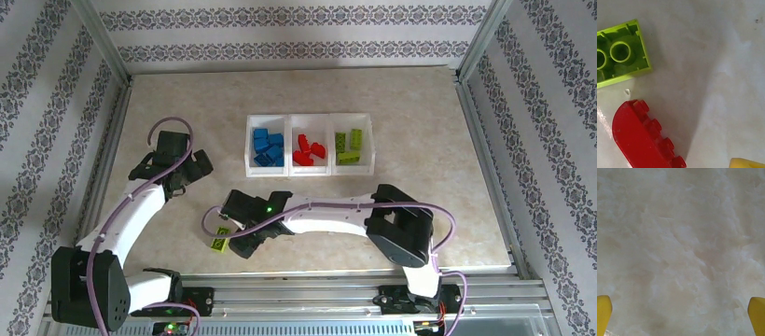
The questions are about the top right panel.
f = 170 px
1. Sideways move to line up with the red half-round lego located at <643, 148>, please. (Unit: inches)
Maybe 0.4 inches left.
2. how much further does the gripper need to advance to be level with the red half-round lego located at <643, 148>
(Unit: inches)
I'd say 0.5 inches.
